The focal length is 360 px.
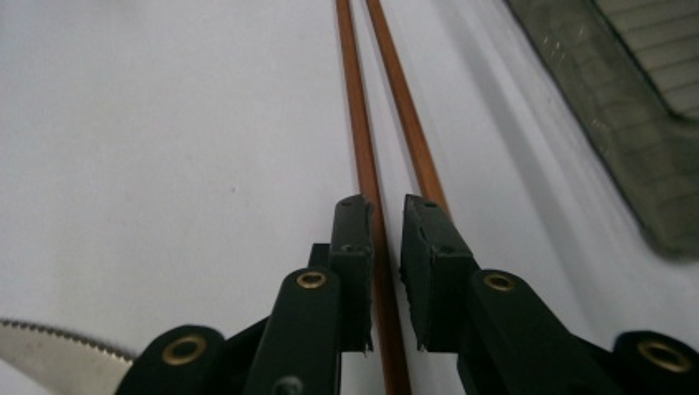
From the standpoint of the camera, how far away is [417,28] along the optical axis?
0.151m

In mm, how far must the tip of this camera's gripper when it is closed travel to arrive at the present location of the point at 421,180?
27

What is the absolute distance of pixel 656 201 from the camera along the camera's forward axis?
4.35 inches

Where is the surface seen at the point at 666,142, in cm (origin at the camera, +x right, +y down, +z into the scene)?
(9.2, -1.6, 10.3)

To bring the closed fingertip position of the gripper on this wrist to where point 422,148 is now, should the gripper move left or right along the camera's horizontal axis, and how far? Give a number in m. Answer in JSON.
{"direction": "right", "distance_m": 0.018}

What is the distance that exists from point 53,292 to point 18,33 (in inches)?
4.56

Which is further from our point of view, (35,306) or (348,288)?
(35,306)

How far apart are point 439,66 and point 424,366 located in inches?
4.37

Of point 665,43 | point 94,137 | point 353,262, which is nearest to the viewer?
point 353,262

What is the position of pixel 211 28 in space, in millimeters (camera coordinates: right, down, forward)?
(-58, -73, 152)

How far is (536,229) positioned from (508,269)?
0.058 feet

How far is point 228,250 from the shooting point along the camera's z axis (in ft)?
0.391

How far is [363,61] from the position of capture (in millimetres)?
146

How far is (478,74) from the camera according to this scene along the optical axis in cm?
14.3

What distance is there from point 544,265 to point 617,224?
0.031m

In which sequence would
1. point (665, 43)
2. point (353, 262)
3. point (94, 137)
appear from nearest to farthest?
point (353, 262), point (665, 43), point (94, 137)

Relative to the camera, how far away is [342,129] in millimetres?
135

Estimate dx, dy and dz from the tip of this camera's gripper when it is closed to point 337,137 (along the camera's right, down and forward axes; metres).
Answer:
(-0.013, -0.031, 0.021)

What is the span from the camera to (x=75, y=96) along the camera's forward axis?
14.1cm

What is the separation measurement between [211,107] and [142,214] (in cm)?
4.7

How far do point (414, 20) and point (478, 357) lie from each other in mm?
139

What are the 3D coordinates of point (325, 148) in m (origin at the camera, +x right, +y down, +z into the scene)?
(-0.008, -0.018, 0.132)

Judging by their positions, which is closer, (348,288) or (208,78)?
(348,288)

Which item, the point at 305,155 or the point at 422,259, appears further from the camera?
the point at 305,155

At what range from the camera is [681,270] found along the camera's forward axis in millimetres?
116

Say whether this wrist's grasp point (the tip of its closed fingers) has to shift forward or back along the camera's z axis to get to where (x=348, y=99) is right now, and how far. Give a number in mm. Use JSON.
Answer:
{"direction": "forward", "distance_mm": 26}

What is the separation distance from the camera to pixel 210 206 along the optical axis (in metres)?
0.124
